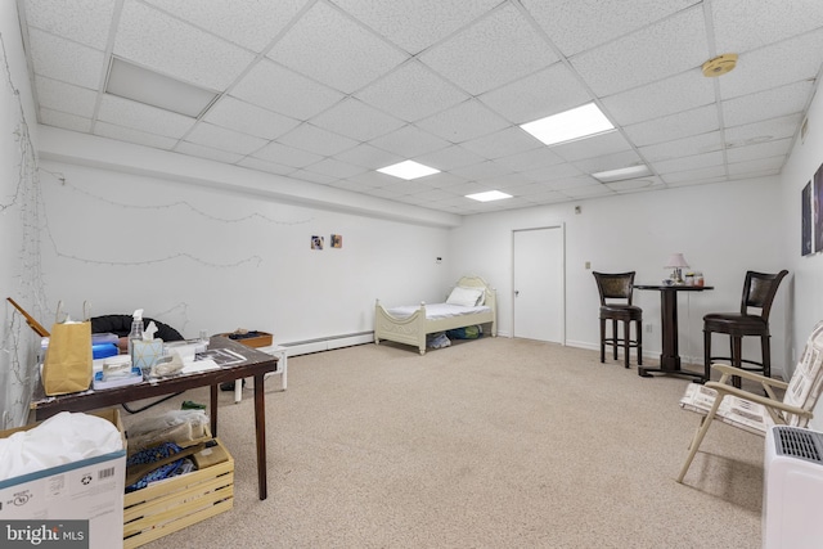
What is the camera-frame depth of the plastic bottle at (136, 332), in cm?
169.1
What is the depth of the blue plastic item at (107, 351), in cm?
172.7
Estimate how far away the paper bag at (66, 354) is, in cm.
130.1
